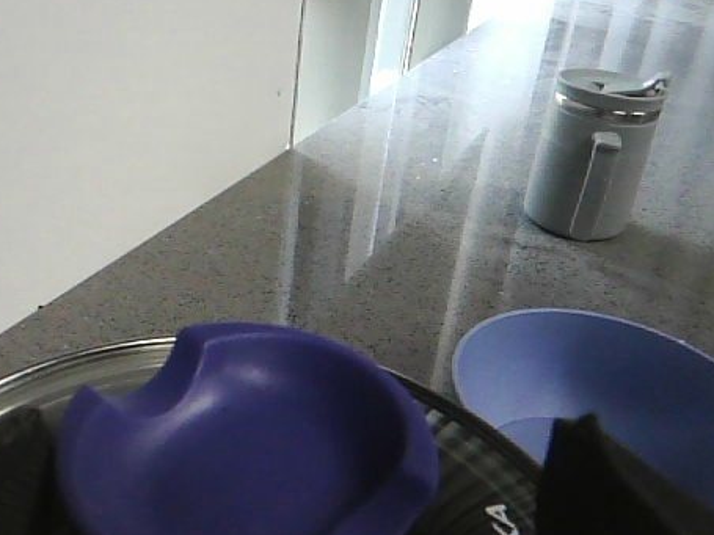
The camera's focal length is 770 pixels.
Distance (the light-blue bowl at <625, 405>, the grey lidded jug at <593, 156>)	24.1 cm.
3D dist the spot at <223, 352> to the spot at <262, 60>	54.7 cm.
depth at the grey lidded jug at <593, 156>	60.9 cm.
camera-to-light-blue bowl at <625, 405> distance	43.3 cm.
estimated depth of the spot at <223, 352>	13.7 cm.
